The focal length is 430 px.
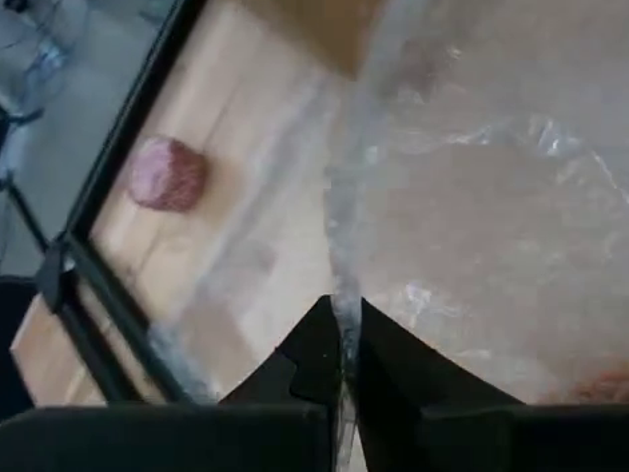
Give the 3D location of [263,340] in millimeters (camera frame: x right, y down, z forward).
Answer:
(-36, 74, 307)

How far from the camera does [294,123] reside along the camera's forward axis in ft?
1.063

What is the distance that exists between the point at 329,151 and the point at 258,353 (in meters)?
0.151

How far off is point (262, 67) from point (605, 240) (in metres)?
0.269

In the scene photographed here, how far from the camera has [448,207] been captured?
25.3 cm

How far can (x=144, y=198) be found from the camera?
34.4cm

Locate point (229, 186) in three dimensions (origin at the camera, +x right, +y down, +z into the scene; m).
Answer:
(-0.070, -0.040, 0.350)

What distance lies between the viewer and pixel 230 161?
13.92 inches

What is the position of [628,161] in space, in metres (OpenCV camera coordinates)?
(0.151, -0.036, 0.210)

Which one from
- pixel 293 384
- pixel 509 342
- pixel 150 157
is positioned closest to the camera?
pixel 293 384

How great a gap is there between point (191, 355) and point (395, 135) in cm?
22.7

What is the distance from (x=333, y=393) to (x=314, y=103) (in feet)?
0.924

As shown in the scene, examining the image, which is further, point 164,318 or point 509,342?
point 164,318

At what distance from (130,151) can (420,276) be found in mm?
323

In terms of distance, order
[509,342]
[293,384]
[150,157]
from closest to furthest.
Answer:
[293,384]
[509,342]
[150,157]

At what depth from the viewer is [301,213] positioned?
30.7 centimetres

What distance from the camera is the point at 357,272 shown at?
27.7cm

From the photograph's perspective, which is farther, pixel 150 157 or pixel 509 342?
pixel 150 157

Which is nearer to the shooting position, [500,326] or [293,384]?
[293,384]

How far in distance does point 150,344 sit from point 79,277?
0.117 metres

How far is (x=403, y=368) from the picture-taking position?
69 mm

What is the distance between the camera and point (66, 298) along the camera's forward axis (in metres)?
0.416

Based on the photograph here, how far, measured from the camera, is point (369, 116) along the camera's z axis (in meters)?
0.288
